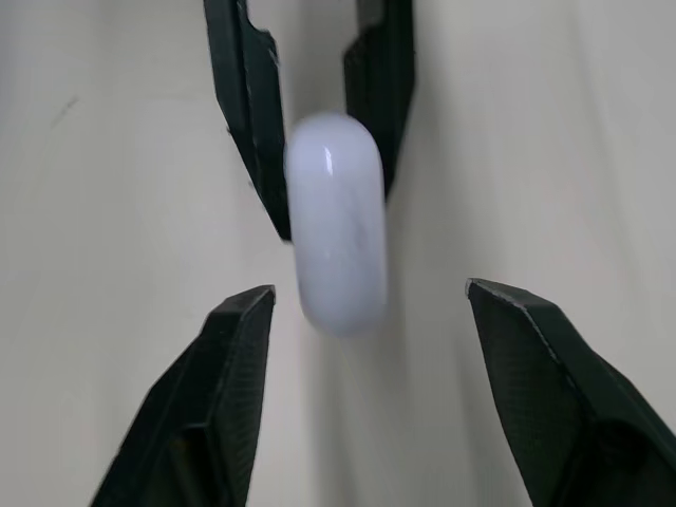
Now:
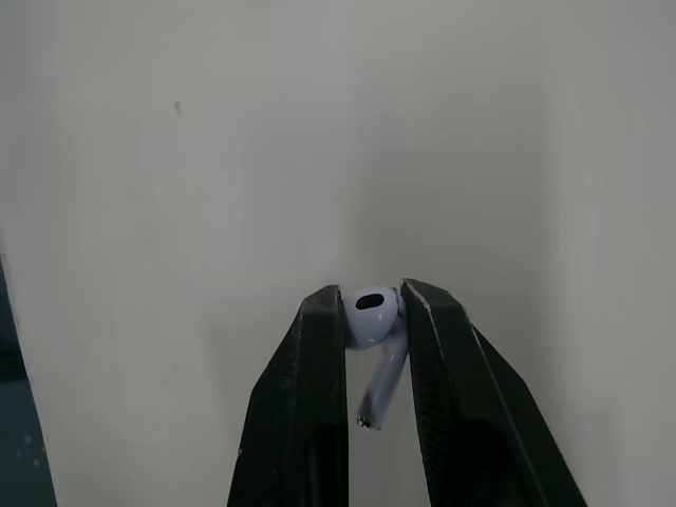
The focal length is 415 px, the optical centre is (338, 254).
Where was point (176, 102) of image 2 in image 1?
out of view
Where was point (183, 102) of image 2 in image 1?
out of view
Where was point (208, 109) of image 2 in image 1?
out of view
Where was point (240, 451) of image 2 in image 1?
on the gripper
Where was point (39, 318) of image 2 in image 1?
out of view
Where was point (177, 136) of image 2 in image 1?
out of view
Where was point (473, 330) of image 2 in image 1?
on the gripper
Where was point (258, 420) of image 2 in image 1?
on the gripper
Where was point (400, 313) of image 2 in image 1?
on the gripper
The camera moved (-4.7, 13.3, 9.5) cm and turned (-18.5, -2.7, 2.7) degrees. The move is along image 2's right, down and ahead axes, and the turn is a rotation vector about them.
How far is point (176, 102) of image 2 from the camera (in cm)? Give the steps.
Match in image 1: out of view, so can't triangulate
Depth ≈ 10.2 cm
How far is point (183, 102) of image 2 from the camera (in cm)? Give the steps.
Match in image 1: out of view, so can't triangulate
Depth ≈ 10.2 cm
